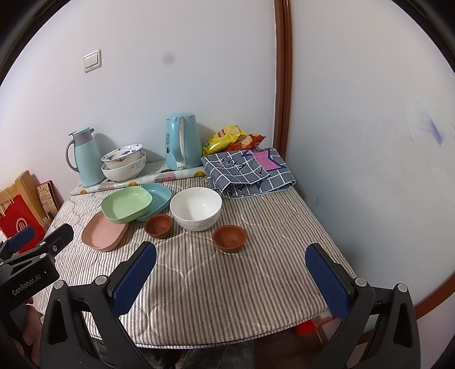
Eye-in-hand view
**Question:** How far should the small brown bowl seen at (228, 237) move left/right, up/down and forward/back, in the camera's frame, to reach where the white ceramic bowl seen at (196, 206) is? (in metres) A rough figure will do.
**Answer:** 0.08 left, then 0.06 up, then 0.07 forward

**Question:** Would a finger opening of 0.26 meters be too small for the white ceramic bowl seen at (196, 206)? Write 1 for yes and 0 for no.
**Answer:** 0

